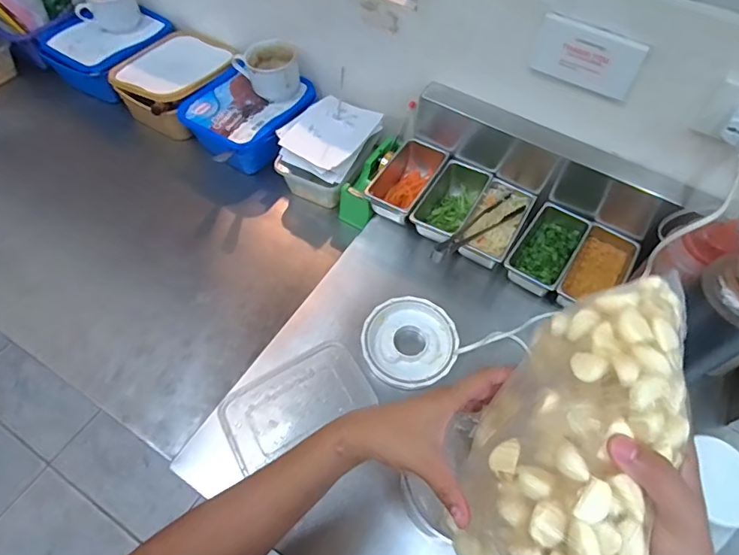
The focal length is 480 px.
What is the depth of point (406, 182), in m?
0.728
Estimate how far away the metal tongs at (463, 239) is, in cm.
67.3
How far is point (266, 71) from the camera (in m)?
0.794
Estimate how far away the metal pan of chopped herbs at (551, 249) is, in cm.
69.9
